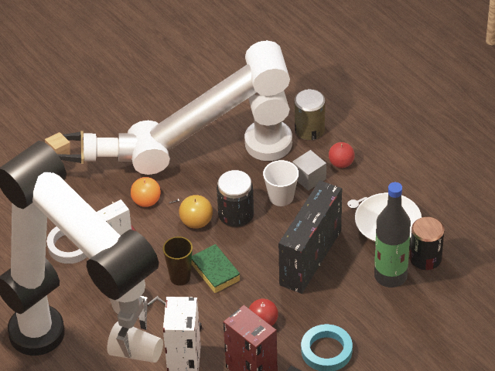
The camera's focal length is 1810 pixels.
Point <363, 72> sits 15.1 ft from the camera.
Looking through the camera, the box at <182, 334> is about 12.7 ft away.
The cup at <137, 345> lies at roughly 11.9 ft from the camera.
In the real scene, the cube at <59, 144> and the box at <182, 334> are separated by 2.2 ft, point to point.
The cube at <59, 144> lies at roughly 14.0 ft from the camera.
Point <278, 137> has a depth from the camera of 14.4 ft.
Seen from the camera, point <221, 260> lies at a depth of 13.6 ft.
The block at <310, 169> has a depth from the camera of 14.1 ft.
